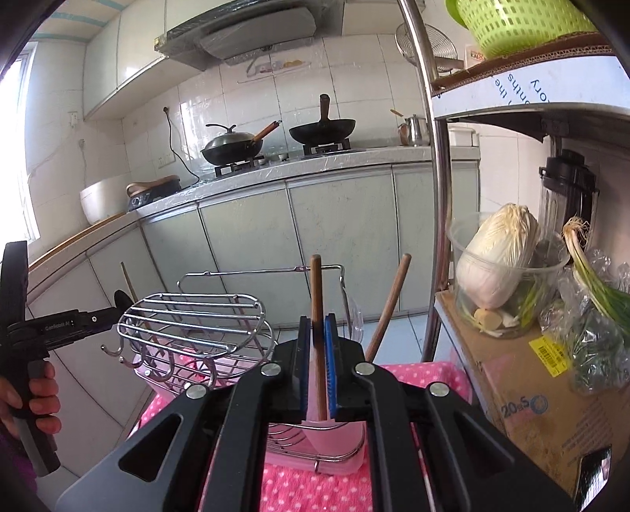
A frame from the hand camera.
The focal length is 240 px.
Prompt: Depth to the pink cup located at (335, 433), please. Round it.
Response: 6 inches.

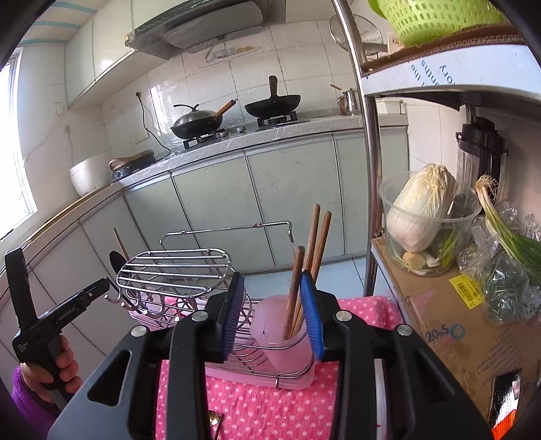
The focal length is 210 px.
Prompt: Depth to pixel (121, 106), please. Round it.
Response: 48 inches.

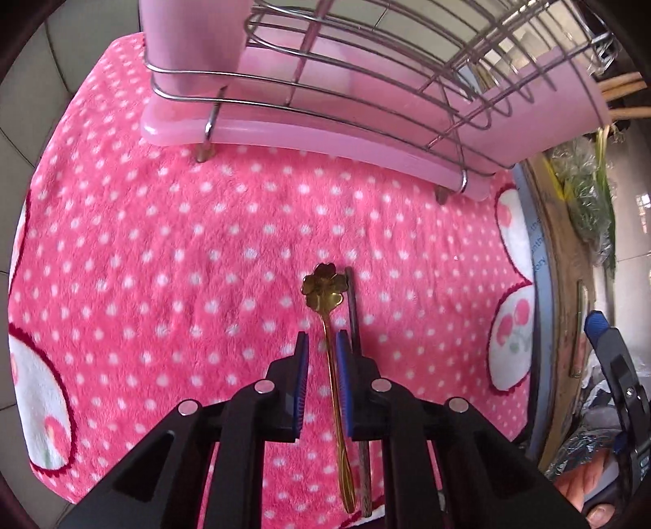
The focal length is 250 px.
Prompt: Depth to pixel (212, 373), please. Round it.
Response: 5 inches.

